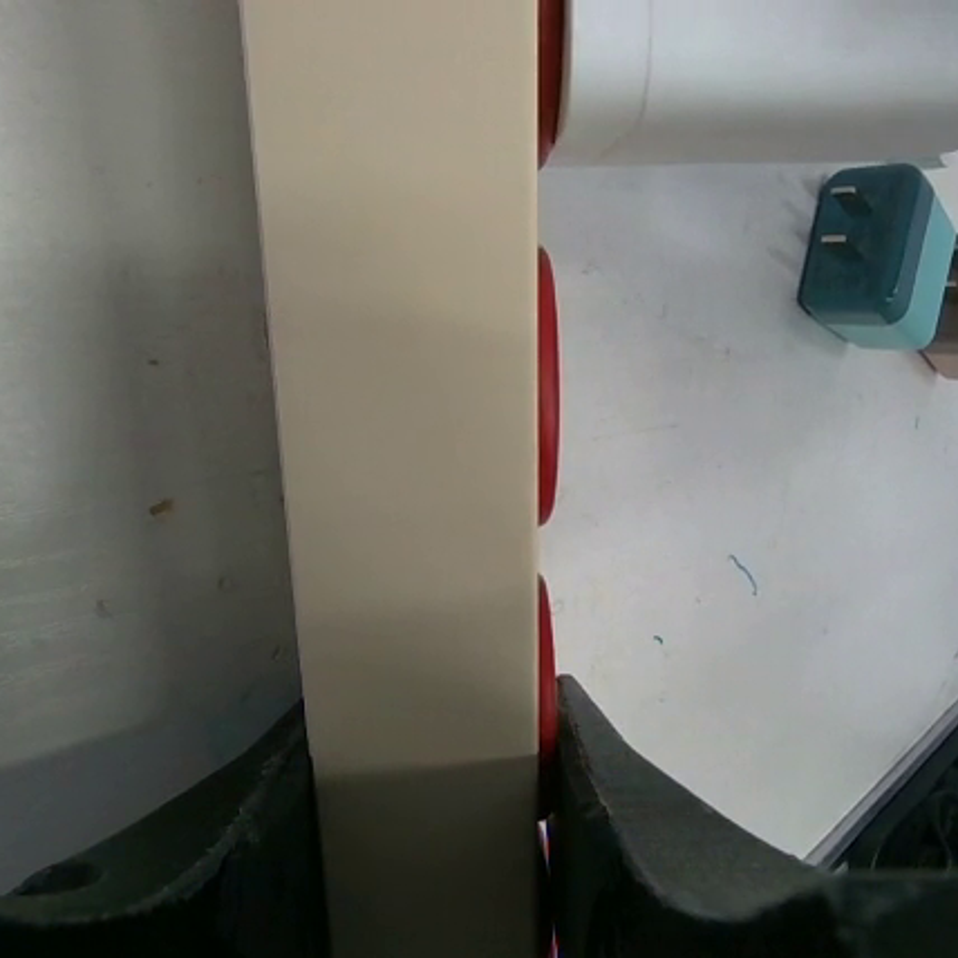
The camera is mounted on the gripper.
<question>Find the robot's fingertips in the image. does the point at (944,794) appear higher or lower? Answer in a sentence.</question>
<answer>The point at (944,794) is lower in the image.</answer>
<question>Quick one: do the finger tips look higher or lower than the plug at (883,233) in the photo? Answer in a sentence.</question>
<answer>In the photo, the finger tips appear lower than the plug at (883,233).</answer>
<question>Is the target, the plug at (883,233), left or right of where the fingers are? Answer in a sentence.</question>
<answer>That's right.</answer>
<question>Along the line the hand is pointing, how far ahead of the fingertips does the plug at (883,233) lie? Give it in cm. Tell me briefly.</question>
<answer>13.7 cm forward.</answer>
